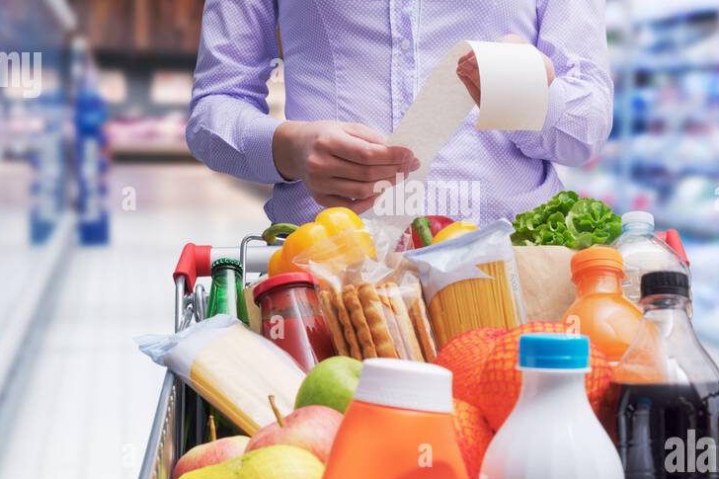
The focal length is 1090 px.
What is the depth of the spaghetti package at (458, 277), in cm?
115.7
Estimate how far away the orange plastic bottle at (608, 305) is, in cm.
102.5
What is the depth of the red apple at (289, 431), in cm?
94.8
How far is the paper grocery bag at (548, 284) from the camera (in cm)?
122.1
